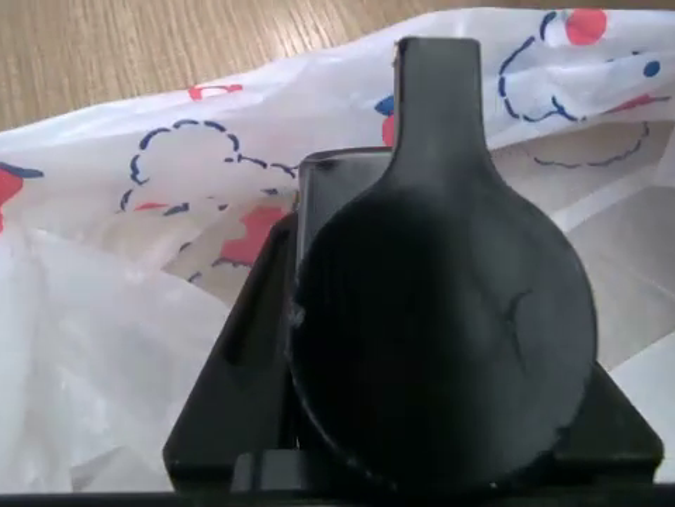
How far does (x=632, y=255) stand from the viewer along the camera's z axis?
18.9 centimetres

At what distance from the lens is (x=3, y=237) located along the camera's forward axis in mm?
112

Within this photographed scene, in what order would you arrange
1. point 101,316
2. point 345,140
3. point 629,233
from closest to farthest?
1. point 101,316
2. point 345,140
3. point 629,233

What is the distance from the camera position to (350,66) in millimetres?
146

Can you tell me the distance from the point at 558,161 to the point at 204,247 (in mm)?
150

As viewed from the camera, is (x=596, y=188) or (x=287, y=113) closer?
(x=287, y=113)

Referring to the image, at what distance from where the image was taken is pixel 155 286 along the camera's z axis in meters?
0.14

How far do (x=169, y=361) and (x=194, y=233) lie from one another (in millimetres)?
48

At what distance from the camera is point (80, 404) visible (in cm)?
10.6

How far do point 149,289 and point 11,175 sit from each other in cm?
4.7

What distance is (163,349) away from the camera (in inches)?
5.20

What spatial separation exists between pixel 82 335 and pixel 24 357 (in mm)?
16

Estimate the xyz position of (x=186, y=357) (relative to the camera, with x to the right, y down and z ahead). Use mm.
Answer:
(-44, 30, 136)

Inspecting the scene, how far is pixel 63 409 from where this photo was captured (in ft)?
0.34

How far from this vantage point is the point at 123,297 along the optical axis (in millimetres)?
131

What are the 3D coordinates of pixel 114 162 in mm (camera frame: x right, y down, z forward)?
(-61, -25, 125)

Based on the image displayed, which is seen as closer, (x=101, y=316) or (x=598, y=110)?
(x=101, y=316)
